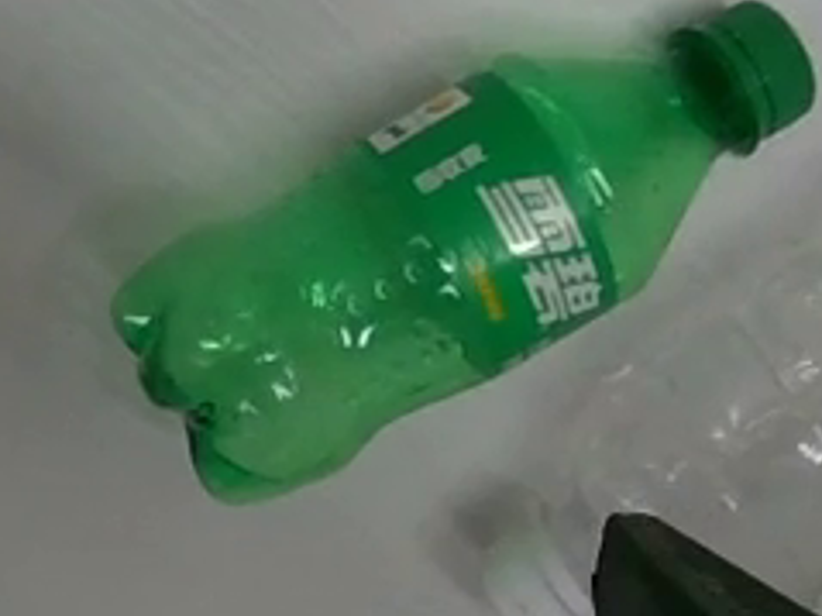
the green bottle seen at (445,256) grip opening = 58 millimetres
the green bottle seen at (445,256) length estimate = 159 millimetres
